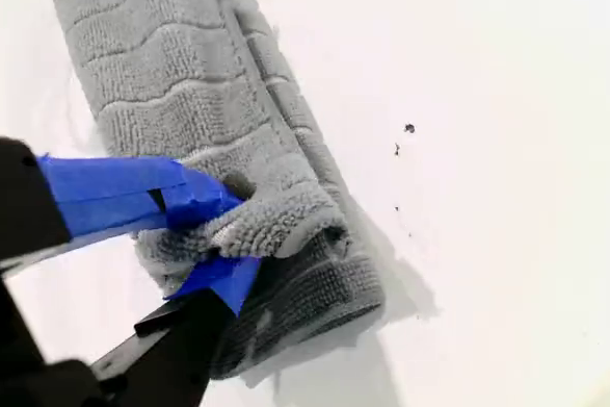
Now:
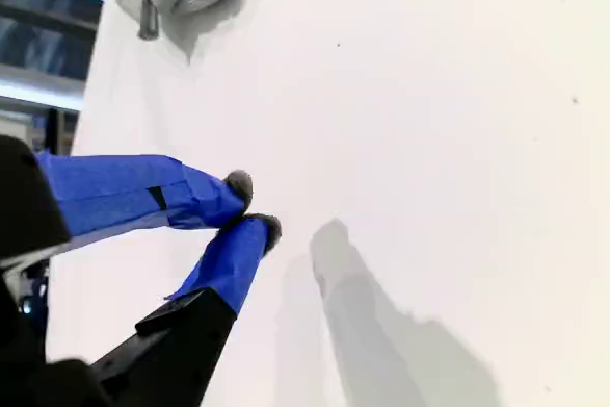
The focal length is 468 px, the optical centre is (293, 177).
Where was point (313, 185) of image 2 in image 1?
hidden
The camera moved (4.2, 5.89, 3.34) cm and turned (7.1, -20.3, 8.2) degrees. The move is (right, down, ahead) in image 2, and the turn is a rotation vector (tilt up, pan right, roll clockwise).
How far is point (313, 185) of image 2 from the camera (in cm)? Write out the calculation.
In image 1: hidden, so can't triangulate
Depth ≈ 15.1 cm
